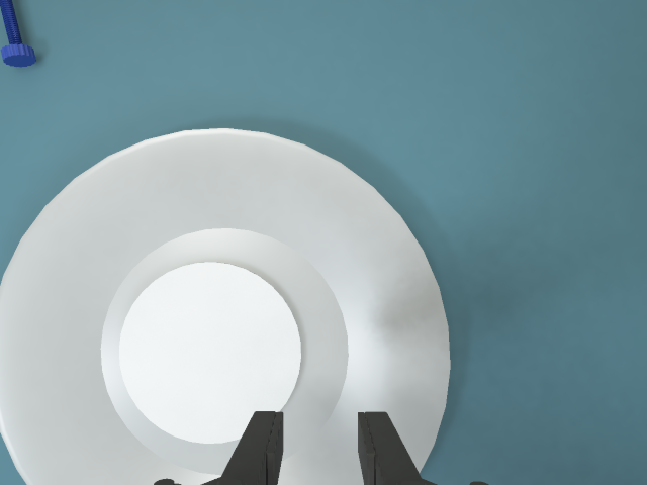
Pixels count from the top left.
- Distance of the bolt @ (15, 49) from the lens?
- 22.3 cm.
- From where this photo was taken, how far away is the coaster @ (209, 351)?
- 23.4 cm.
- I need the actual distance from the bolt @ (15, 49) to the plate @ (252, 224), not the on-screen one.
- 14.0 cm.
